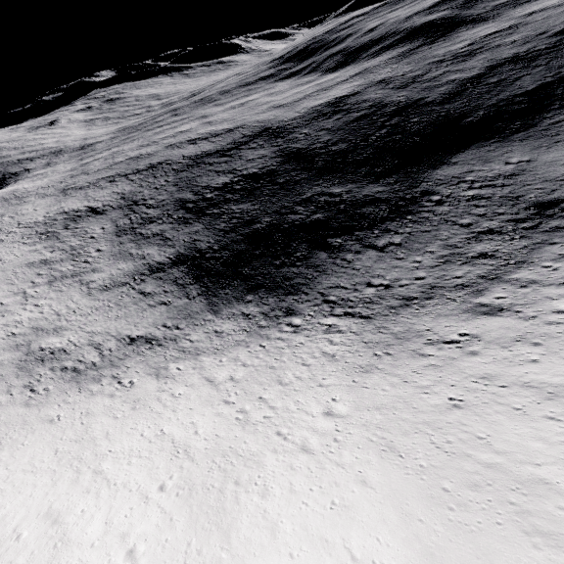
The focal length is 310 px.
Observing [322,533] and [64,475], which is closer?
[322,533]

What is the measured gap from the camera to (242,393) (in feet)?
82.2

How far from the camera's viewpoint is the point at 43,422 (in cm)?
2563

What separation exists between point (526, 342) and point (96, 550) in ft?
88.1

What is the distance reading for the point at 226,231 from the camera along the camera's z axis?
48.2 meters

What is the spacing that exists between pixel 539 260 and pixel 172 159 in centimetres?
7578

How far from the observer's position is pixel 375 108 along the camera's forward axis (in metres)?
62.1

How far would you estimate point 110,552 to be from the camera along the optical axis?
1459cm

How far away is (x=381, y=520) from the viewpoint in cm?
1367

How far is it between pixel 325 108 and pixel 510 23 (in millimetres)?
42989

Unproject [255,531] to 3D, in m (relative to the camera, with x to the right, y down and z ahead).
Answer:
(-1.25, 11.42, 14.27)

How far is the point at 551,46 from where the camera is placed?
170 ft

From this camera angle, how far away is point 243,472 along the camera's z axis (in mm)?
17803

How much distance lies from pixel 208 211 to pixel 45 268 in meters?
26.2

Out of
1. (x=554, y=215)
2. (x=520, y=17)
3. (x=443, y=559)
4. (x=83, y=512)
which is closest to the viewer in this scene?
(x=443, y=559)

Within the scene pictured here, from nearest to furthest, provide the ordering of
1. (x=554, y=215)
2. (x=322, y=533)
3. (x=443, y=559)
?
(x=443, y=559), (x=322, y=533), (x=554, y=215)

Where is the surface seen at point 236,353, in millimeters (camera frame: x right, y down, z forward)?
(-4464, 6982, 30272)

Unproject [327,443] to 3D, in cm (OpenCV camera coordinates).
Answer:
(267, 955, 1860)

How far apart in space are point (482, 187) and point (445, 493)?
110ft

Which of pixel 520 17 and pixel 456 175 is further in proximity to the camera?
pixel 520 17

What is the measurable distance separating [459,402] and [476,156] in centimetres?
3517

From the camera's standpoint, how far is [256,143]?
7050 centimetres

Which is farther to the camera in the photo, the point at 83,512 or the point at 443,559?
the point at 83,512
